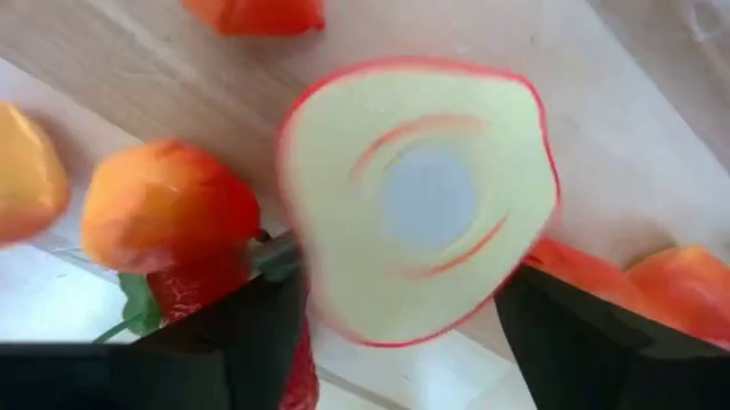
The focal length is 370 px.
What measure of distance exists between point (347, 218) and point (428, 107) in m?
0.028

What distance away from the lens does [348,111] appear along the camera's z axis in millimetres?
72

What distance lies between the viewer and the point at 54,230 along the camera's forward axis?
0.094 meters

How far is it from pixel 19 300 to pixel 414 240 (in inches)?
4.33

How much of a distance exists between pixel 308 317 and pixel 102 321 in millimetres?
60

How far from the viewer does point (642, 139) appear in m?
0.098

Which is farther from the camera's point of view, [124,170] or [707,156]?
[707,156]

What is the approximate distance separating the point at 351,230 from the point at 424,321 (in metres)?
0.029

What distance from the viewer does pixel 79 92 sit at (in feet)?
0.266

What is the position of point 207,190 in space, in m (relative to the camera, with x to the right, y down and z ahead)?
(-0.035, -0.004, 0.082)

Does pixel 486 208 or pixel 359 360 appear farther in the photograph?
pixel 359 360

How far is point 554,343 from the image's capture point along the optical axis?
75 mm

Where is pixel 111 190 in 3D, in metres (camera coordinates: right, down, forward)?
(-0.054, -0.003, 0.078)

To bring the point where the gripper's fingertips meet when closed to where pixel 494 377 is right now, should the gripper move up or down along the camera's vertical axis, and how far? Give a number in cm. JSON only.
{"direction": "down", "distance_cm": 4.3}

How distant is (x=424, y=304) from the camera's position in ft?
0.279

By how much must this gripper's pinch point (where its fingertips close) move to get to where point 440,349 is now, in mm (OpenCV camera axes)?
(14, 29, 15)

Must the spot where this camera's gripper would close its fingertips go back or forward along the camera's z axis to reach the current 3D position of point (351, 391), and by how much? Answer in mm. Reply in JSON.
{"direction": "forward", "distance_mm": 20}

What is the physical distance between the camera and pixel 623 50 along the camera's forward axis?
3.46 inches

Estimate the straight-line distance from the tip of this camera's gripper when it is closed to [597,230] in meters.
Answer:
0.059

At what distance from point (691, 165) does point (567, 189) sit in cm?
3.6

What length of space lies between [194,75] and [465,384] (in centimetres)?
12.9

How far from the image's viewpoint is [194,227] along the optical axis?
0.269ft

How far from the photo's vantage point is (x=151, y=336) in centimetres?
6.1

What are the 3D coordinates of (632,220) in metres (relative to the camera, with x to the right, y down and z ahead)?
(0.079, 0.004, 0.109)

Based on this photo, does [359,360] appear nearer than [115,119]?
No
